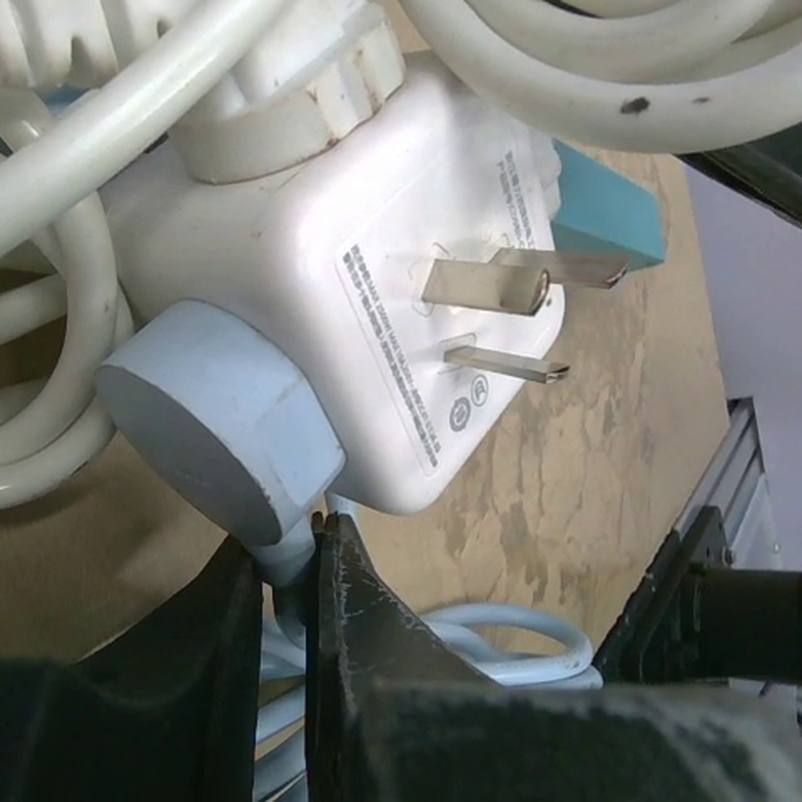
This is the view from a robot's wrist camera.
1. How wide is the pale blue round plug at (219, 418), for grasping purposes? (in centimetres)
About 3.3cm across.
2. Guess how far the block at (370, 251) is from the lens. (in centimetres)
It's roughly 9.2cm from the lens.
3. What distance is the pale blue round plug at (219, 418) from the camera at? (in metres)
It's 0.091m away.
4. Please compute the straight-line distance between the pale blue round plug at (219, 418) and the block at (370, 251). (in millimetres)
Straight line: 29mm.
